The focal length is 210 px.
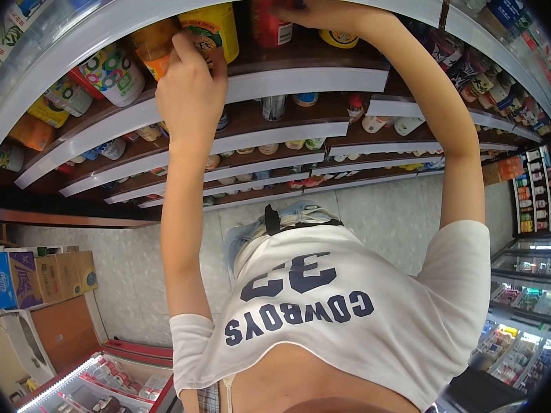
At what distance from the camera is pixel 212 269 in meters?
1.476

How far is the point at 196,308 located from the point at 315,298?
17.3 centimetres

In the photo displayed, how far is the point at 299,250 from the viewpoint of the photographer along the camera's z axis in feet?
1.112

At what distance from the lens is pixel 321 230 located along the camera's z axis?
14.95 inches

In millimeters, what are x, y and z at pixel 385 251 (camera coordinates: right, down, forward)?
(858, 350, 1472)

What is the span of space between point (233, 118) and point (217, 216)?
3.560 feet

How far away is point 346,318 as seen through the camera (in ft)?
0.619

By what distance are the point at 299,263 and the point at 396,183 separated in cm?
156.4

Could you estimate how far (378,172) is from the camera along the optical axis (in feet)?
4.437

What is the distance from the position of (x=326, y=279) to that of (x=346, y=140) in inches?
23.38

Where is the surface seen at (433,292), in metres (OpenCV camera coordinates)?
(0.158, 0.085, 0.155)

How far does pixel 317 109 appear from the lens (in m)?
0.453

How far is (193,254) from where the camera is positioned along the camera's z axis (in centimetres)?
29.7

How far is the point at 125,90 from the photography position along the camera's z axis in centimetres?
20.1

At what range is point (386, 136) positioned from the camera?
27.56 inches

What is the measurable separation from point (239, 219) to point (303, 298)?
1282 mm

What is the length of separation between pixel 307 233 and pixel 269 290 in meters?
0.152

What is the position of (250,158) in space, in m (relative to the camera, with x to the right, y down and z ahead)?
(-0.085, -0.163, 0.712)
